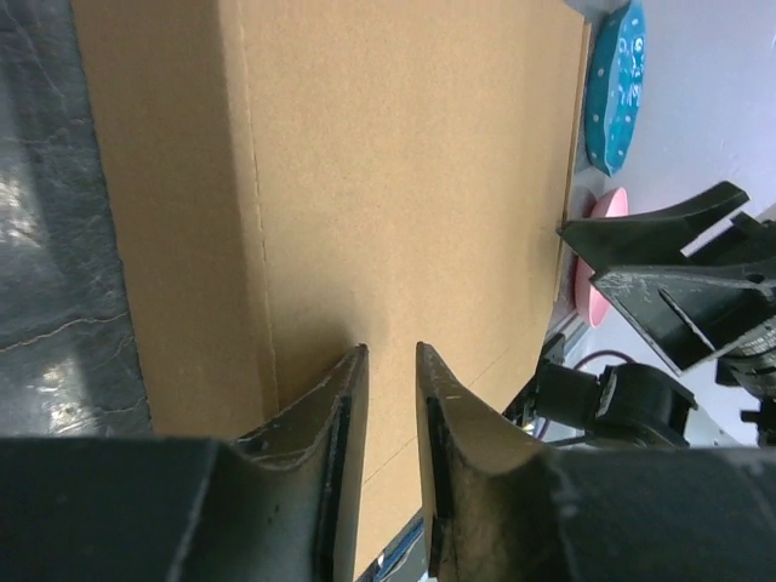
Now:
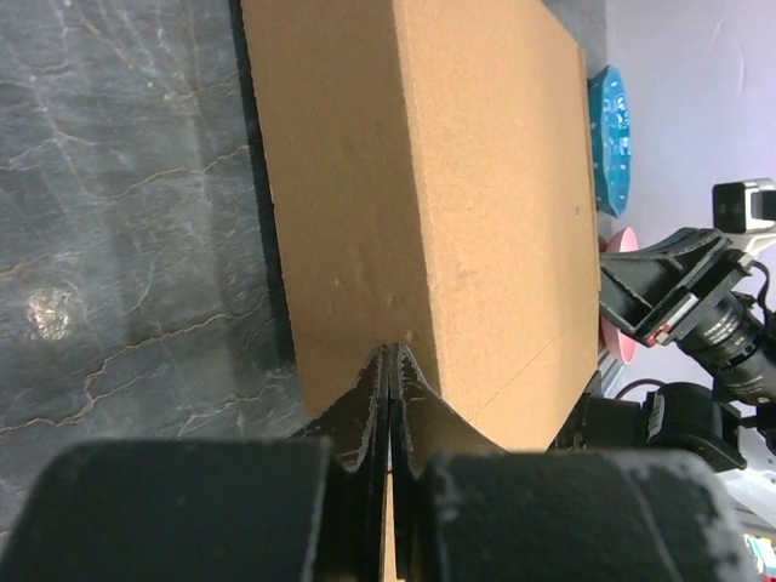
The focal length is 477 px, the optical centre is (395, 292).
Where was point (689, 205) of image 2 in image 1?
[694, 168]
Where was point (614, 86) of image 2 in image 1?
[634, 25]
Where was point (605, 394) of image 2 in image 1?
[566, 360]
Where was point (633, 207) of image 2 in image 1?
[630, 167]
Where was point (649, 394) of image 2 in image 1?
[607, 368]
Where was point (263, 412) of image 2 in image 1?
[142, 422]
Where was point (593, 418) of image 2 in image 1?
[547, 388]
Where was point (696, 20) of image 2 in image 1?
out of view
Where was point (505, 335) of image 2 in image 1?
hidden
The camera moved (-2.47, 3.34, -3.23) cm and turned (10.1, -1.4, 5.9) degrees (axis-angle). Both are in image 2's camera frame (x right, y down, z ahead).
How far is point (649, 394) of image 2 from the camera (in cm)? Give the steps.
In image 1: (607, 368)
Lens distortion: small
With the camera's turn undone = (607, 368) rotated by (-10.1, 1.4, -5.9) degrees = (642, 434)
Parallax in y = 434 - 394 = 40 px
Pixels from centre = 434 - 292 = 142 px
Depth = (focal length × move down - pixels from centre × move ahead) / parallax = (477 × 3.34 - 142 × (-3.23)) / 40 = (1593.18 - (-458.66)) / 40 = 2051.84 / 40 = 51.3 cm
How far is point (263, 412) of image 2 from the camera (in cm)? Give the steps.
In image 1: (142, 422)
Lens distortion: small
With the camera's turn undone = (142, 422) rotated by (-10.1, 1.4, -5.9) degrees = (159, 543)
Parallax in y = 543 - 412 = 131 px
Pixels from centre = 543 - 292 = 251 px
Depth = (focal length × move down - pixels from centre × move ahead) / parallax = (477 × 3.34 - 251 × (-3.23)) / 131 = (1593.18 - (-810.73)) / 131 = 2403.91 / 131 = 18.4 cm
